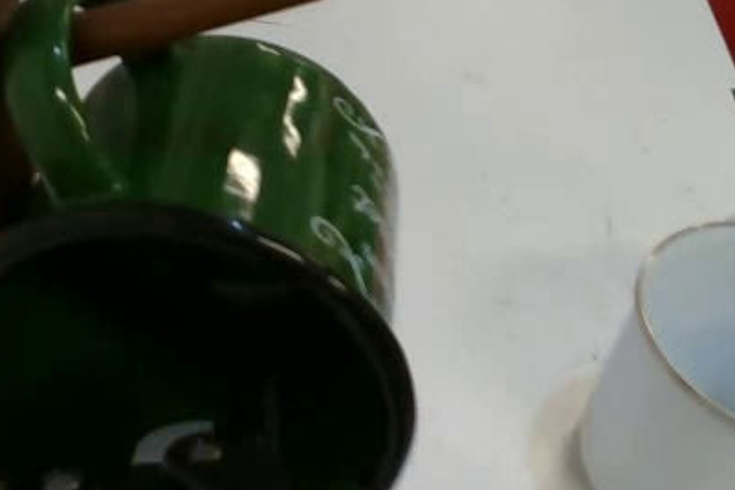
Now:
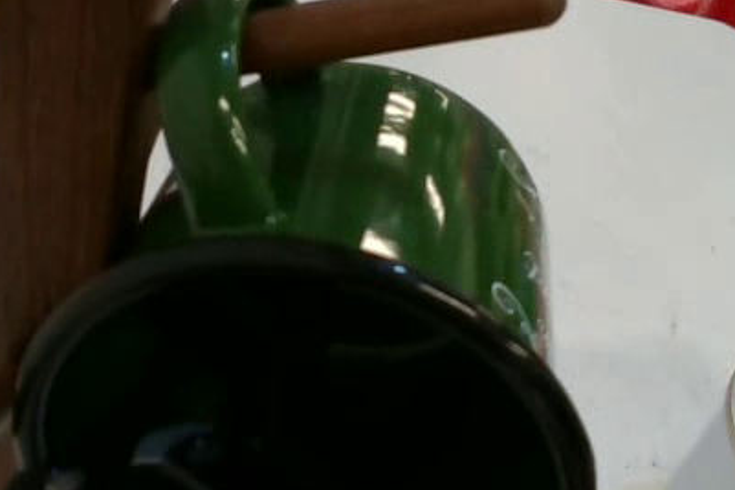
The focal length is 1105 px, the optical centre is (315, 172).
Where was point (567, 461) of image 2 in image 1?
[382, 359]
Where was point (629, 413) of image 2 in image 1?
[570, 312]
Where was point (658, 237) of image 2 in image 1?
[593, 144]
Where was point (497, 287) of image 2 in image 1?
[317, 221]
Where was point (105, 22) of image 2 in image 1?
out of view
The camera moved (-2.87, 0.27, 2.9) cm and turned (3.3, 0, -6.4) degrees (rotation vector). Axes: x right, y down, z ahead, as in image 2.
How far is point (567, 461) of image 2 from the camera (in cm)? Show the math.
Same point in image 1: (382, 359)
Lens distortion: small
With the camera's turn undone = (382, 359) rotated by (-3.3, 0, 6.4) degrees = (358, 431)
Shift in x = 358 - 567 = -209 px
Pixels from centre = 358 - 315 = 43 px
Depth = (focal length * move right - pixels from centre * move ahead) / shift = (1105 * (-2.87) - 43 * 2.9) / (-209) = (-3171.35 - 124.7) / (-209) = -3296.05 / (-209) = 15.8 cm
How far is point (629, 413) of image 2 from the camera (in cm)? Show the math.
Same point in image 1: (570, 312)
Lens distortion: small
With the camera's turn undone = (570, 312) rotated by (-3.3, 0, 6.4) degrees = (552, 405)
Shift in x = 552 - 629 = -77 px
Pixels from centre = 552 - 315 = 237 px
Depth = (focal length * move right - pixels from centre * move ahead) / shift = (1105 * (-2.87) - 237 * 2.9) / (-77) = (-3171.35 - 687.3) / (-77) = -3858.65 / (-77) = 50.1 cm
